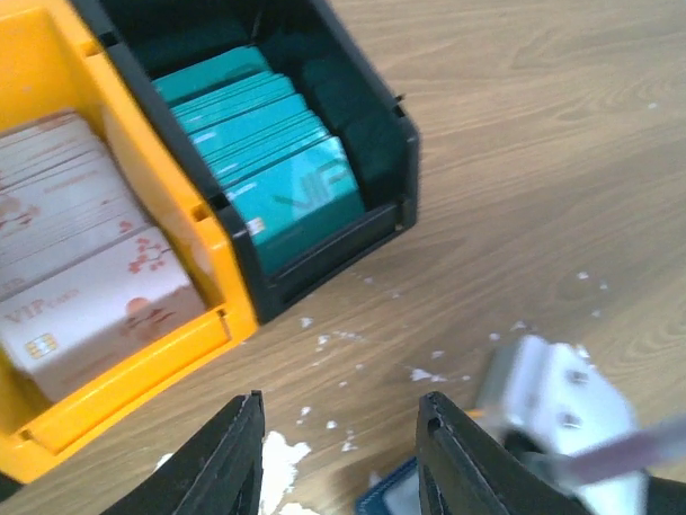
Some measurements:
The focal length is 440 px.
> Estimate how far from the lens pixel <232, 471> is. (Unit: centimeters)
Approximately 7.7 centimeters
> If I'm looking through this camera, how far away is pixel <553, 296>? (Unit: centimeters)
Approximately 34.4 centimeters
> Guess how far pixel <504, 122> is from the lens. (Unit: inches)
Approximately 14.7 inches
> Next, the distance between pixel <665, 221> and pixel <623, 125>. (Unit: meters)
Approximately 0.099 meters
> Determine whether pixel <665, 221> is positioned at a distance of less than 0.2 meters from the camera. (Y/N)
N
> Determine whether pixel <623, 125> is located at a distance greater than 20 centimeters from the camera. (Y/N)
Y
